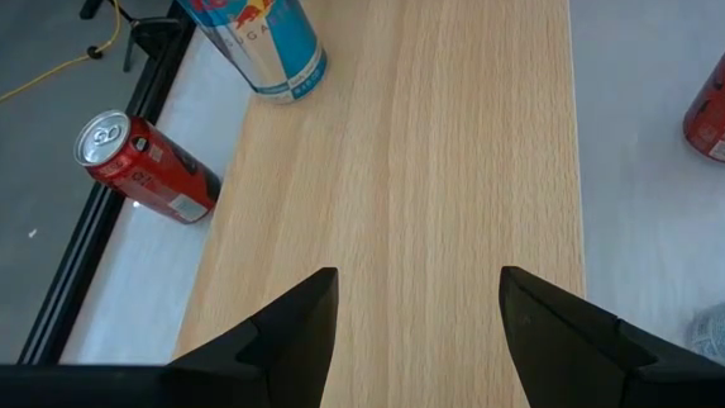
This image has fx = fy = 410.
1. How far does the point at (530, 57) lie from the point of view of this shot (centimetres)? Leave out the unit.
21.1
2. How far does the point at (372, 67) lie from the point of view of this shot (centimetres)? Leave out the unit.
24.6
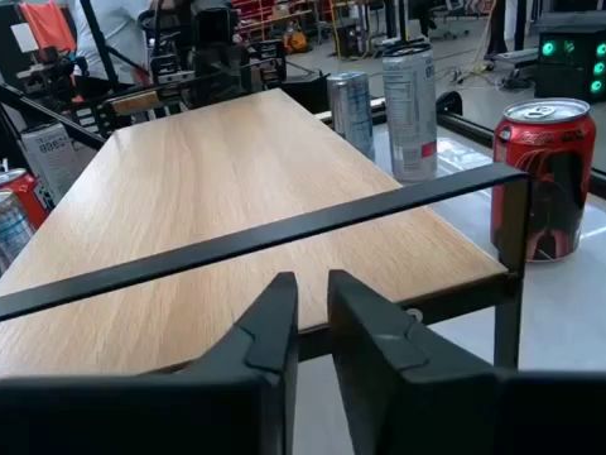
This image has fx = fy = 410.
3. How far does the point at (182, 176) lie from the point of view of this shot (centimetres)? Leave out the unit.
26.5
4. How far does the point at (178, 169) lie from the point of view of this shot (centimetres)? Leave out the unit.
27.9
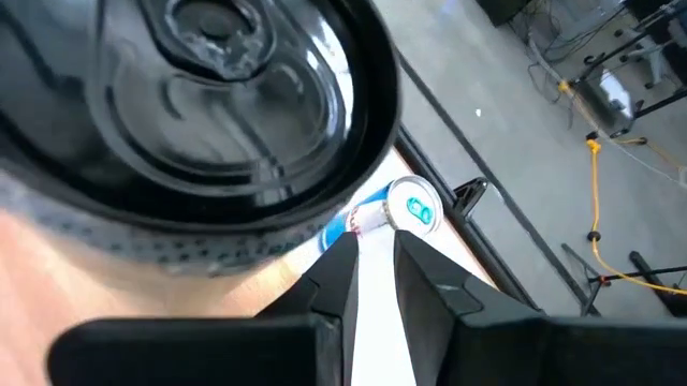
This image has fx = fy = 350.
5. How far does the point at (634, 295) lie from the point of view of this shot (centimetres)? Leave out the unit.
210.2
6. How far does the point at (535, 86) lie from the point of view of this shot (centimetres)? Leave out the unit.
244.0
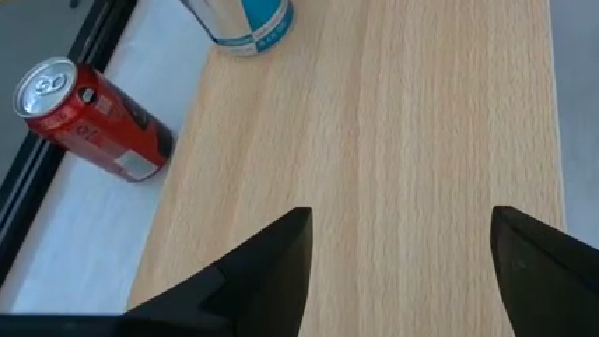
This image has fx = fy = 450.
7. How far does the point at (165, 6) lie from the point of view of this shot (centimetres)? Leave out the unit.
55.7
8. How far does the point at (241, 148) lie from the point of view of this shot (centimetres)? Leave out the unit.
23.5
